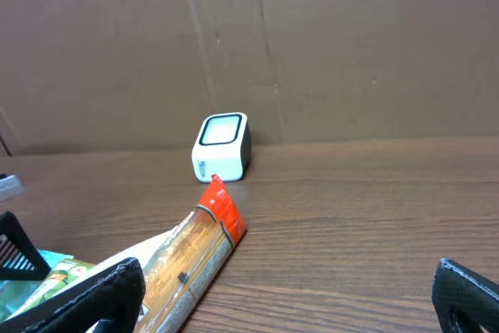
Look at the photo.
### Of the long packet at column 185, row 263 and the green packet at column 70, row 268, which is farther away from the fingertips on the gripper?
the green packet

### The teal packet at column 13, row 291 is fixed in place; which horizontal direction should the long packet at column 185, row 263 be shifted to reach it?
left

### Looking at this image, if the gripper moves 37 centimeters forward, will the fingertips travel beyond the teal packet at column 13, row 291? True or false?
true

